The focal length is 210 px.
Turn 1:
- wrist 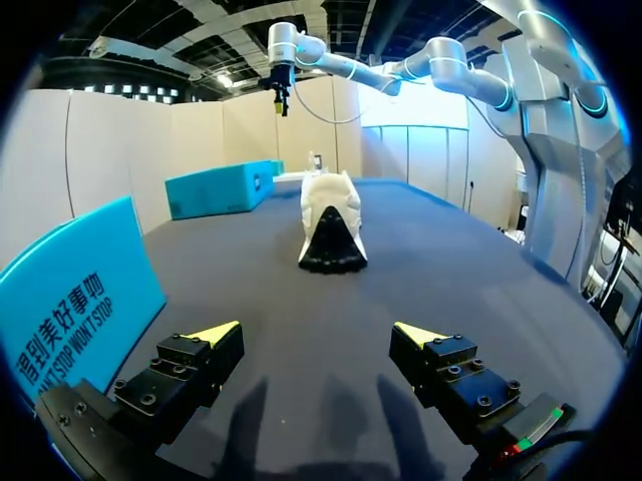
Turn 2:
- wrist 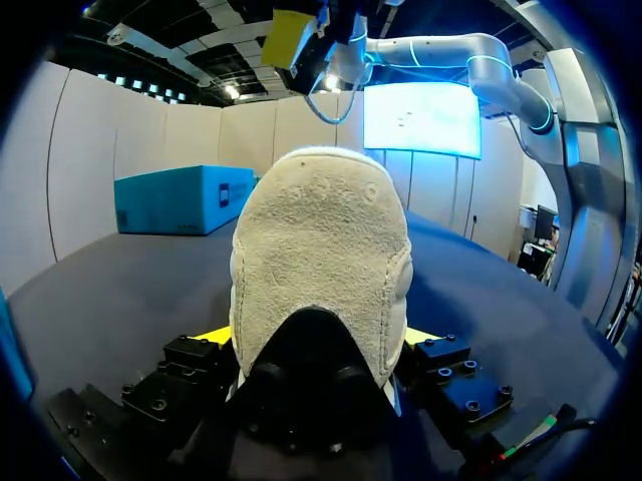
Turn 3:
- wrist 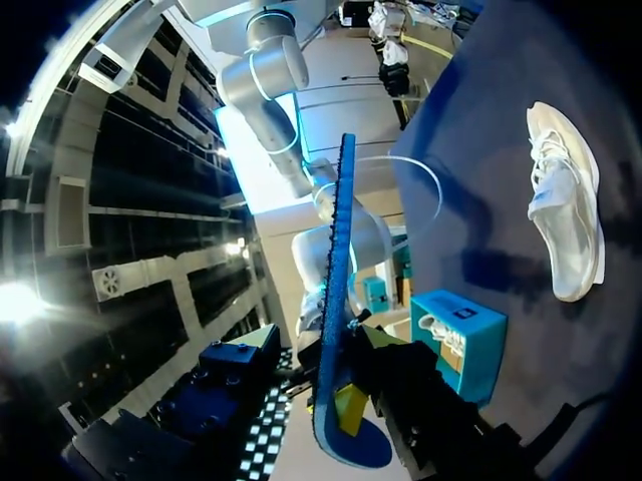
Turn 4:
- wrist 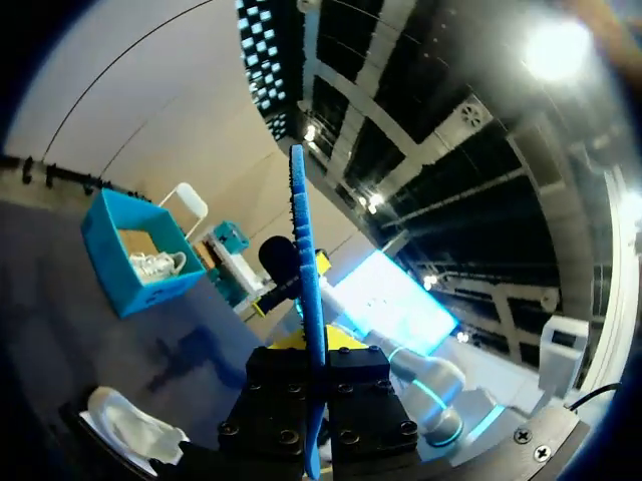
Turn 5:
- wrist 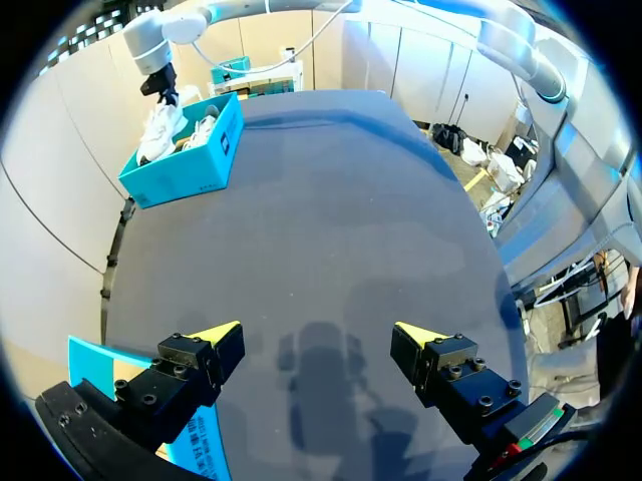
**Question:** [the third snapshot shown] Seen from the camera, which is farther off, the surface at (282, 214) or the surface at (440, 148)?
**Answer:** surface at (282, 214)

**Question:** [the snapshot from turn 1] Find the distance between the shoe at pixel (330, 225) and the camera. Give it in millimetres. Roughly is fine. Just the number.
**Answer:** 248

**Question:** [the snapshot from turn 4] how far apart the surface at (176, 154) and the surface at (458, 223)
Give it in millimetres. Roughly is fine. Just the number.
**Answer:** 5602

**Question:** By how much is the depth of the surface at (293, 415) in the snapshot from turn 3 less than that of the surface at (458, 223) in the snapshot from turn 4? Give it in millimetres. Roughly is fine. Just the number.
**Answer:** 2534

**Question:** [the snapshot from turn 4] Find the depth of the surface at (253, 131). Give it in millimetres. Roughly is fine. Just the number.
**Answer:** 2289

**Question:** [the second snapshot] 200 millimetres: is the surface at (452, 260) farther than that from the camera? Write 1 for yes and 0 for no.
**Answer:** 1

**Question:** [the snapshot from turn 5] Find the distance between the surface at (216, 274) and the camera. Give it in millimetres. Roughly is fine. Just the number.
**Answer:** 369

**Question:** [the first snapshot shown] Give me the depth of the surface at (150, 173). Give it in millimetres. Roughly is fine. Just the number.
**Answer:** 1707

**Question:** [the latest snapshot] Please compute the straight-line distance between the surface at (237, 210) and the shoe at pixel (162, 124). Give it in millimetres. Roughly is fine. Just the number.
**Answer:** 356

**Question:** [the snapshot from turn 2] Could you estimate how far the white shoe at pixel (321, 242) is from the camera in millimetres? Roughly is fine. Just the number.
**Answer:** 72

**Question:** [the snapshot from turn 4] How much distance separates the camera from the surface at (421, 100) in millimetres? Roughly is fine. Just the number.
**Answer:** 3022

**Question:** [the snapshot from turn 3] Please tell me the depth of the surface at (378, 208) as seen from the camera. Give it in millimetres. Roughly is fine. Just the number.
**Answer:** 2217

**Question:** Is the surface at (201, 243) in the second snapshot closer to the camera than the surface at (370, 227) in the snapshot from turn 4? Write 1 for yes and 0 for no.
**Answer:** 1

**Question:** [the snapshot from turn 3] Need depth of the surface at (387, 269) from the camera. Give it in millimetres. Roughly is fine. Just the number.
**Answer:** 1839

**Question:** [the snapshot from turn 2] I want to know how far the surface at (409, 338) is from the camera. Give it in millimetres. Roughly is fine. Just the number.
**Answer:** 94

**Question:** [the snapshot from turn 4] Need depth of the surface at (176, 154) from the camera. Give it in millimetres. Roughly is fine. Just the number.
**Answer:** 1770

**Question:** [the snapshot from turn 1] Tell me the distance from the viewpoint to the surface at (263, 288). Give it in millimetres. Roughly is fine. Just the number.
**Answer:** 248

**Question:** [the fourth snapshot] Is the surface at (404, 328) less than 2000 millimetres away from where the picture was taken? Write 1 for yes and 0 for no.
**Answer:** 1

